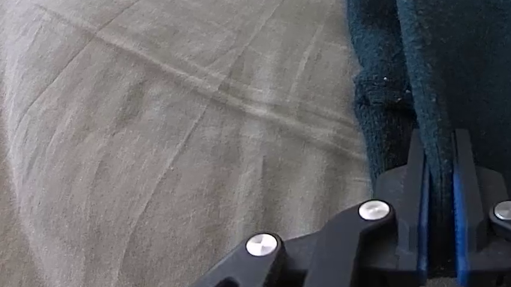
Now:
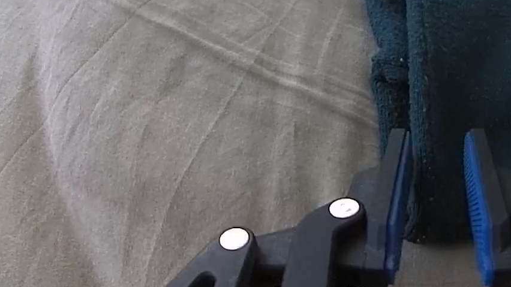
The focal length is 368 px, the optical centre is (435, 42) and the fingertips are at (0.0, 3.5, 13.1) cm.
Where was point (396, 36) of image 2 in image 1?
[379, 52]
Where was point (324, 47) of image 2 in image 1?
[300, 68]
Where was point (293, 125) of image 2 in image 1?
[261, 161]
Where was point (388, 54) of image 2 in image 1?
[371, 73]
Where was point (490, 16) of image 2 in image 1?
[487, 8]
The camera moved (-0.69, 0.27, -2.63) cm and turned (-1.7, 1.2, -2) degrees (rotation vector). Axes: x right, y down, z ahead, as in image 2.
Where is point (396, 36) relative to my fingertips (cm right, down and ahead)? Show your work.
Match in image 1: (379, 52)
Lens distortion: small
With the camera's turn undone = (379, 52) rotated by (1.7, -1.2, 2) degrees = (371, 39)
Parallax in x = 371 − 396 = -25 px
Pixels from centre = 371 − 435 = -64 px
Depth = (focal length × move right − pixels from centre × move ahead) ÷ parallax = (368 × (-0.69) − (-64) × (-2.63)) ÷ (-25) = (-253.92 − 168.32) ÷ (-25) = -422.24 ÷ (-25) = 16.9 cm
Right of the camera = (x − centre x) × depth ÷ focal length = (396 − 435) × 16.9 ÷ 368 = -1.8 cm
Down from the camera = (y − centre y) × depth ÷ focal length = (36 − 42) × 16.9 ÷ 368 = -0.3 cm
Offset = (right, down, depth) − fingertips = (-1.8, -0.3, 16.9) − (0.0, 3.5, 13.1) = (-1.8, -3.8, 3.8) cm
Between the fingers? no
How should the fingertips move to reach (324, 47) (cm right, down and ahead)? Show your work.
Match in image 1: (300, 68)
Lens distortion: too large to triangulate
Estimated depth ≈ 17.1 cm
Right of the camera = (x − centre x) × depth ÷ focal length = (324 − 435) × 17.1 ÷ 368 = -5.2 cm
Down from the camera = (y − centre y) × depth ÷ focal length = (47 − 42) × 17.1 ÷ 368 = 0.2 cm
Offset = (right, down, depth) − fingertips = (-5.2, 0.2, 17.1) − (0.0, 3.5, 13.1) = (-5.2, -3.3, 4.0) cm
Between the fingers? no
